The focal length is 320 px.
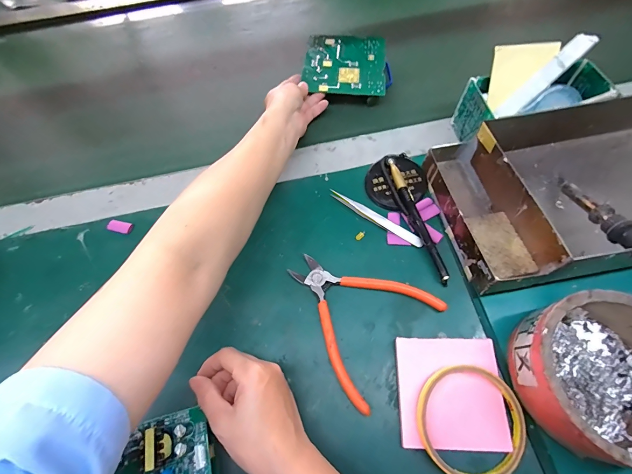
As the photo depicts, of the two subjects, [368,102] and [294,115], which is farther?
[368,102]

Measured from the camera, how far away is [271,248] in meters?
0.344

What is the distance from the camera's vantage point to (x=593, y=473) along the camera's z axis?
0.249 m

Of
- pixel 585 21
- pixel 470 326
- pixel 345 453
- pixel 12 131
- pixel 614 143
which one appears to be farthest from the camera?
pixel 585 21

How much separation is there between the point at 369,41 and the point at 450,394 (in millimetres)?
469

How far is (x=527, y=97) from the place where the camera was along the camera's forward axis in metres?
0.364

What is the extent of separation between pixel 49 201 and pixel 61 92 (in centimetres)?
20.3

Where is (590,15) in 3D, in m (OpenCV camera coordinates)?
(0.464, -0.373, 0.544)

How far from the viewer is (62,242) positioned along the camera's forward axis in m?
0.359

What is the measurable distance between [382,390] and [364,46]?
0.455 metres

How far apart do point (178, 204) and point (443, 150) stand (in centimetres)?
28.3

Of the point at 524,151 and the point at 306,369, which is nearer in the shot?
the point at 306,369

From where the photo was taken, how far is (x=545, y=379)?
0.783 ft

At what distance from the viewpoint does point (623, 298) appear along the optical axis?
0.258 metres

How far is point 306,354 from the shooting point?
11.77 inches

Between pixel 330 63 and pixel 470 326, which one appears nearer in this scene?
pixel 470 326

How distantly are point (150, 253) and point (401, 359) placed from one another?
22.9 cm

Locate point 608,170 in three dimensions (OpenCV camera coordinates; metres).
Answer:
(0.330, -0.075, 0.364)

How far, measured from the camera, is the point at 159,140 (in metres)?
0.452

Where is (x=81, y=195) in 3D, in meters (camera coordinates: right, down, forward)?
(-0.284, -0.050, 0.389)

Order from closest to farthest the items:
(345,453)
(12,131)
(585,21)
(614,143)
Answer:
(345,453) < (614,143) < (12,131) < (585,21)

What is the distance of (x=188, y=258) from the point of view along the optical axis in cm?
24.3

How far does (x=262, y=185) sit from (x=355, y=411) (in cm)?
22.0
